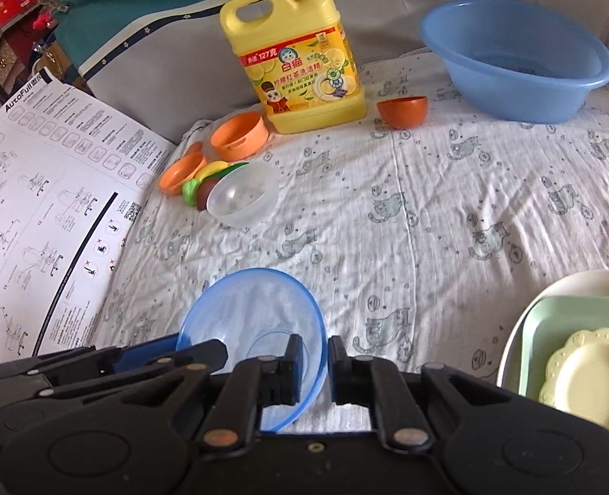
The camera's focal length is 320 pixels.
The big blue basin @ [516, 60] is how far from the camera, in cm? No need to be exact. Number only.

38

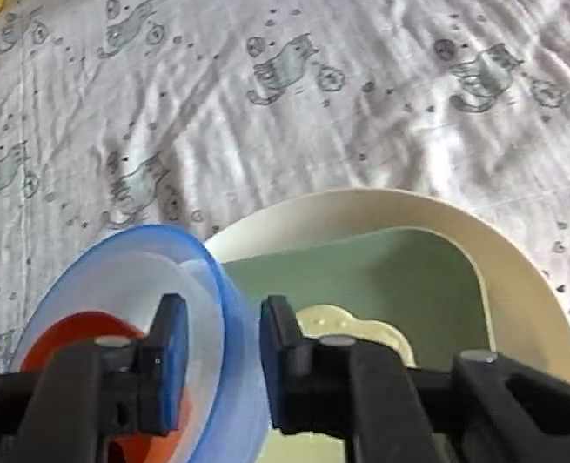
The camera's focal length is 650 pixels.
Point [497, 184] is how far from the camera, in cm? No need to be exact. Number only.

27

